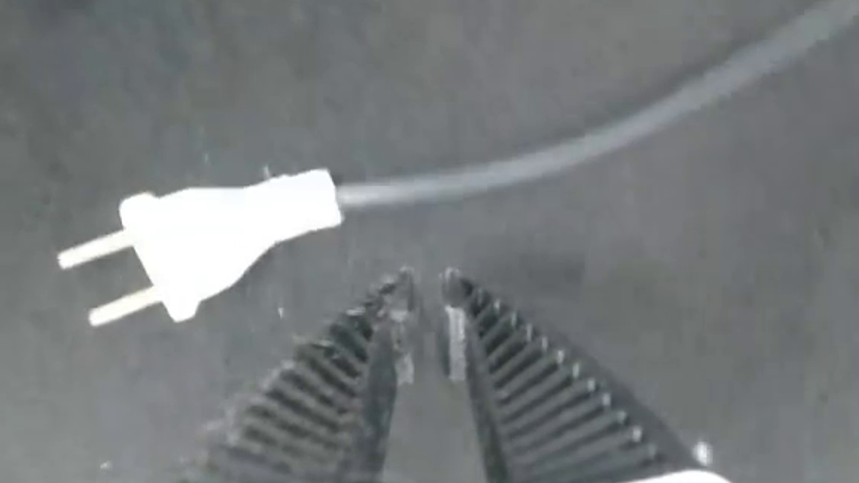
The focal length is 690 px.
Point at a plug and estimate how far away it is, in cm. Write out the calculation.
Location: (213, 239)
Opposite edges: (177, 190), (235, 283)
Size in the image = sqrt((235 - 177)^2 + (283 - 190)^2) = 110 px
Real size ≈ 2.3 cm
Distance from the camera = focal length * real size / size in the image = 690 * 2.3 / 110 = 14.4 cm
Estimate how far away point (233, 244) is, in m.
0.143
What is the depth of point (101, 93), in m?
0.130
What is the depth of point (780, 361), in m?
0.166
